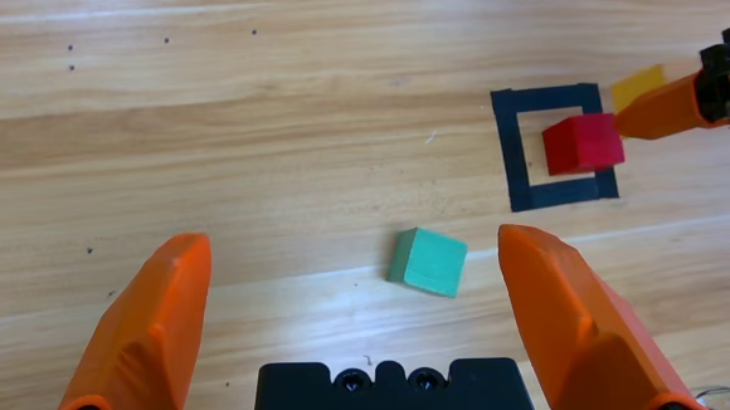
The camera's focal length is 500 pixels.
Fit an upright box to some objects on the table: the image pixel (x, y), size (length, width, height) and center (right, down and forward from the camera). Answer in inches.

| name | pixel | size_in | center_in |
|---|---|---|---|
| green cube | [428, 260] | [1.8, 1.6, 1.6] | [1.7, 1.7, 14.5] |

